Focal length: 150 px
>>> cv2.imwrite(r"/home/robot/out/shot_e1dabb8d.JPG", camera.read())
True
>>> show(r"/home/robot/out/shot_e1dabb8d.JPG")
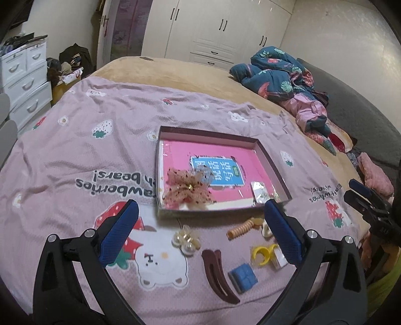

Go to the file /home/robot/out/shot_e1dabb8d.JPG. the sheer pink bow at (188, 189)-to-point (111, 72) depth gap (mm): 448
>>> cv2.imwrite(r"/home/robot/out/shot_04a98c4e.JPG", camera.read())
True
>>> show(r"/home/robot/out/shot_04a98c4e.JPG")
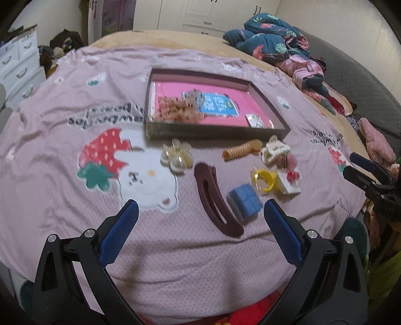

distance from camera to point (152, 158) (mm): 220
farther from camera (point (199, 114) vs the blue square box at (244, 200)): point (199, 114)
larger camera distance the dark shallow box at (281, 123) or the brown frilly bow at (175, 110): dark shallow box
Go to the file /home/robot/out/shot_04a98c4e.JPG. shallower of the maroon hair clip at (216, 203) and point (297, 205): maroon hair clip at (216, 203)
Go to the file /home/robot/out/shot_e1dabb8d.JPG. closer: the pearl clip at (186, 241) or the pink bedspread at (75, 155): pearl clip
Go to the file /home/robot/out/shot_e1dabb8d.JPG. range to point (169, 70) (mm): 981
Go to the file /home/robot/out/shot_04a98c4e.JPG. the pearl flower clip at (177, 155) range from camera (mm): 210
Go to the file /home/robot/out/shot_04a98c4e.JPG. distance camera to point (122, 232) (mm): 80
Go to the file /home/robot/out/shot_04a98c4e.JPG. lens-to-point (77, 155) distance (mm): 183
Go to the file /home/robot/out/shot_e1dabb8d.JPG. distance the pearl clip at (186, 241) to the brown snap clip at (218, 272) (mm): 74
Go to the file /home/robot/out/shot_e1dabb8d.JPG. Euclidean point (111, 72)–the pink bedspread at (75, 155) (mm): 768
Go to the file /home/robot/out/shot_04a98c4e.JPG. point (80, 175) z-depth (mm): 165
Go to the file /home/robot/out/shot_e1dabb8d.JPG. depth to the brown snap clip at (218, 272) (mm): 189
